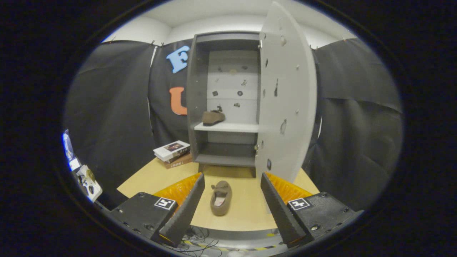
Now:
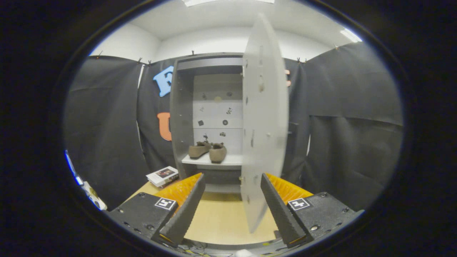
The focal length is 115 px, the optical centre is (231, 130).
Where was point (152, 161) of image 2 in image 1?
[160, 135]
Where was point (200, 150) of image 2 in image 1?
[214, 116]
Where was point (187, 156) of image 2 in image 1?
[200, 123]
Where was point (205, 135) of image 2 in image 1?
[219, 106]
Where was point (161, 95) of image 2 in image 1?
[174, 71]
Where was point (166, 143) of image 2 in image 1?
[177, 117]
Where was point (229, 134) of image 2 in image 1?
[243, 104]
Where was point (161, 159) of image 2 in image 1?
[171, 133]
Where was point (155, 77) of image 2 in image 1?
[168, 56]
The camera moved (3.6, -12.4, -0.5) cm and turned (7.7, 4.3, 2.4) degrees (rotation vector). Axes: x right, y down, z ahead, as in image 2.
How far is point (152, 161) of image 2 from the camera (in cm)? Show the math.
In image 1: (160, 135)
Lens distortion: too large to triangulate
Depth by eye ≈ 99.2 cm
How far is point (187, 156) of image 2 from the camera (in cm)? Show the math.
In image 1: (200, 123)
Lens distortion: too large to triangulate
Depth by eye ≈ 63.9 cm
